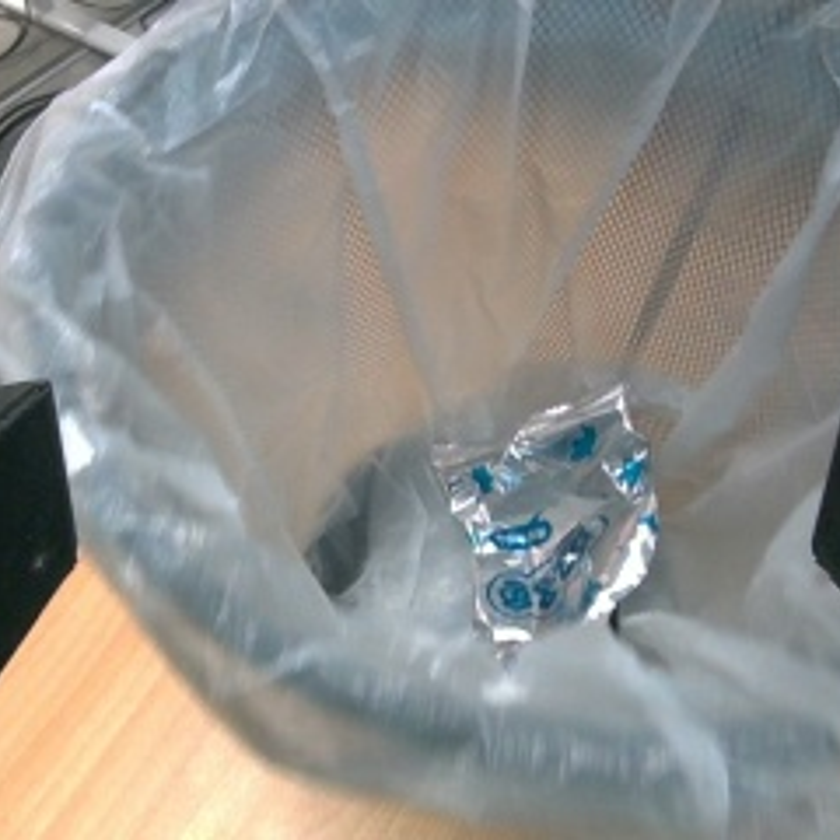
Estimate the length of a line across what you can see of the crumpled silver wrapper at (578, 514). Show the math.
Real size ≈ 8.9 cm
Edges: (474, 550), (653, 489)
Apparent size = sqrt((653 - 474)^2 + (550 - 489)^2) = 189 px
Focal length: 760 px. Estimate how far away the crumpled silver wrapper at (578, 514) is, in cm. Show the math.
Depth = focal length * real size / apparent size = 760 * 8.9 / 189 = 35.8 cm
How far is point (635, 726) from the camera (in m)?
0.11
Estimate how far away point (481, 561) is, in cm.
36.8
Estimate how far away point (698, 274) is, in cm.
28.1
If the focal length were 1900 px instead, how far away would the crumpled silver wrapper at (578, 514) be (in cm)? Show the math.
Depth = focal length * real size / apparent size = 1900 * 8.9 / 189 = 89.5 cm
